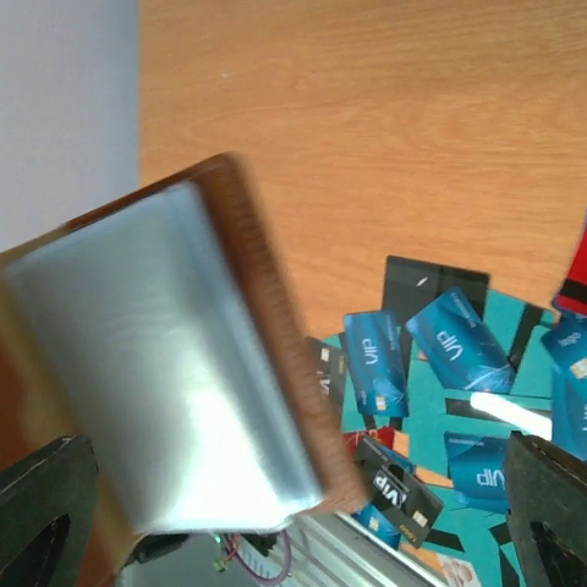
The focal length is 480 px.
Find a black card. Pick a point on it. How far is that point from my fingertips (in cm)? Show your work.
Where the fingertips would meet: pixel (299, 460), depth ~ 9.5 cm
Black card: pixel (404, 500), depth ~ 38.7 cm
Ahead = object depth - fingertip depth = 38.7 - 9.5 = 29.2 cm
Right of the fingertips ~ 8.7 cm
Down from the fingertips ~ 13.7 cm
Distance = sqrt(ahead**2 + right**2 + down**2) = sqrt(29.2**2 + 8.7**2 + 13.7**2) = 33.4 cm
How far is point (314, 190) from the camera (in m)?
0.42
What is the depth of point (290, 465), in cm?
12.8
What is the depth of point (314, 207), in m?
0.43
